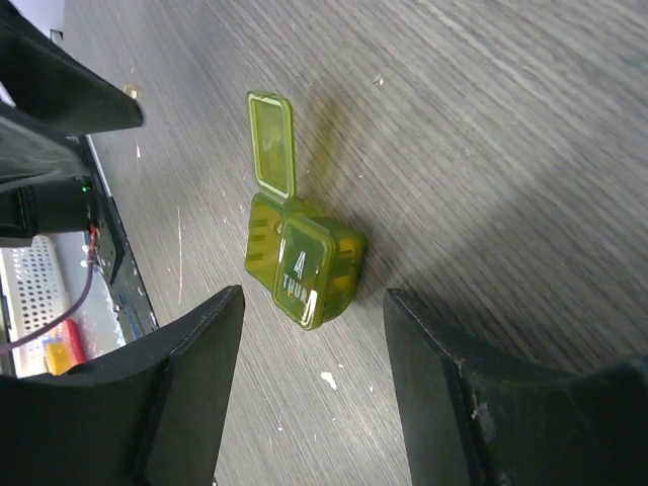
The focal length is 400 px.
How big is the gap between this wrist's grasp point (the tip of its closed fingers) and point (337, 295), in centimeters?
1.1

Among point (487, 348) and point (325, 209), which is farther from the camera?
point (325, 209)

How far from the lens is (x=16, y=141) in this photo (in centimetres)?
17.3

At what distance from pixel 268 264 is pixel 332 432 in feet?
0.284

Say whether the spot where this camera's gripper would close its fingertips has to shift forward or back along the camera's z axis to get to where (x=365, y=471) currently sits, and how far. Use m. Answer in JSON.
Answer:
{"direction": "forward", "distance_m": 0.026}

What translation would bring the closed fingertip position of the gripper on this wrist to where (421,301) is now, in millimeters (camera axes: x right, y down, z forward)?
(39, 1, -7)

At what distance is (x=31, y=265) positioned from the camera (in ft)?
2.296

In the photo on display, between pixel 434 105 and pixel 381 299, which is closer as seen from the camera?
pixel 434 105

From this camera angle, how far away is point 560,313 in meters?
0.108

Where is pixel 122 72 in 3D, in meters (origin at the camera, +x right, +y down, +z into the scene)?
(-0.183, -0.163, 0.367)

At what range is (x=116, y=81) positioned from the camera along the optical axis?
38.1 cm

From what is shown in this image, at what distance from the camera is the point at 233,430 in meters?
0.274

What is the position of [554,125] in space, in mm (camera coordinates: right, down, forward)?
(62, -32, 104)

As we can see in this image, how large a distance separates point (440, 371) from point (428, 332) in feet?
0.062

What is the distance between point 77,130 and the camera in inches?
8.86

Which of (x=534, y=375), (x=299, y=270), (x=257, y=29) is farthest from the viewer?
(x=257, y=29)

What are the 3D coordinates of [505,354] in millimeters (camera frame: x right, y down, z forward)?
(39, 22, 83)

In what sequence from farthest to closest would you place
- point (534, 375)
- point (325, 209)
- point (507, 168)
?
point (325, 209), point (507, 168), point (534, 375)

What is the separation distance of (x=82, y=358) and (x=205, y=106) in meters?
0.580

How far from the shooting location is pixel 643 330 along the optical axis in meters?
0.094

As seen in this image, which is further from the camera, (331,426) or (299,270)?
(331,426)

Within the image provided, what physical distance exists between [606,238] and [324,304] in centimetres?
9.1

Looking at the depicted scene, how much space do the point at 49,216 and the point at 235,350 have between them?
15.81 inches

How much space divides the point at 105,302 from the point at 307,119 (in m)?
0.439

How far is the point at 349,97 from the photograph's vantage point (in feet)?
0.515

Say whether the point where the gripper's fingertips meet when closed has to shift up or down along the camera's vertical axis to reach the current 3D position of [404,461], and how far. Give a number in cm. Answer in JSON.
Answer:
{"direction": "down", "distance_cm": 6.7}

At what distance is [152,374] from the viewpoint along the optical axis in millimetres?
72
